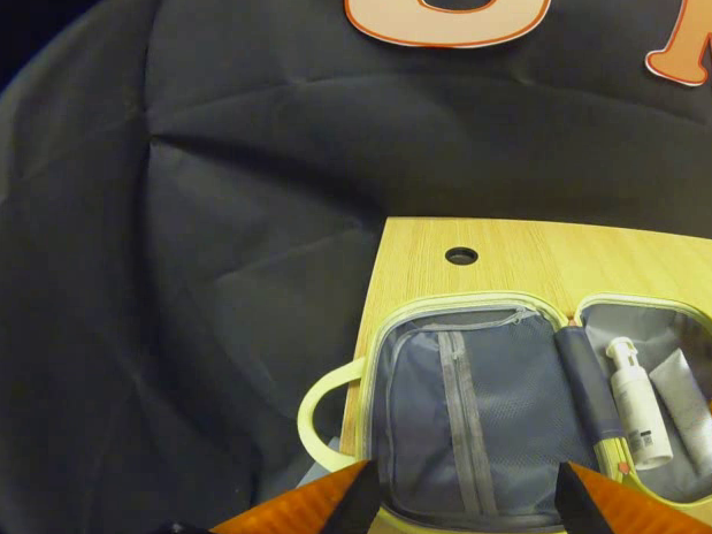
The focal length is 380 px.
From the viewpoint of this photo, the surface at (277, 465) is 0.96 m away.
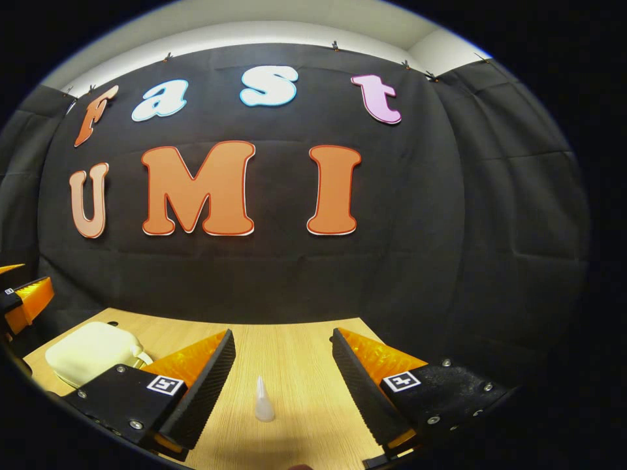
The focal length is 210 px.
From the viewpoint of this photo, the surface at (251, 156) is 0.52 m away.
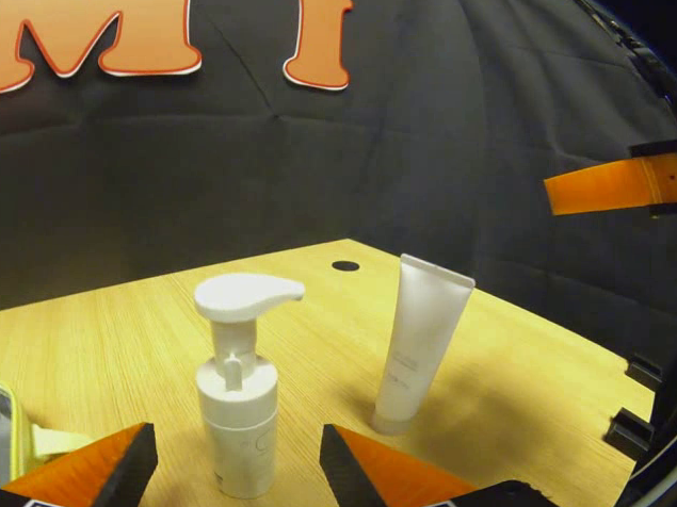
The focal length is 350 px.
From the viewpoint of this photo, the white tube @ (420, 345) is 0.23 m away.
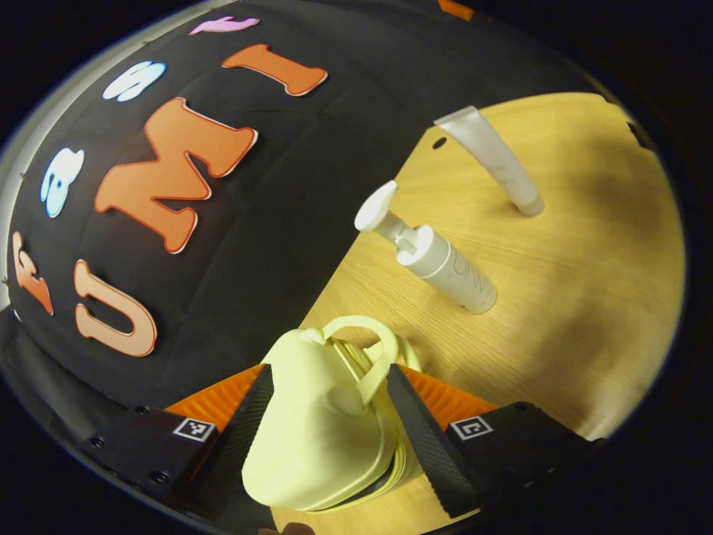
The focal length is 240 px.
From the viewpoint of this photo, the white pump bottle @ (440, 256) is 0.20 m away.
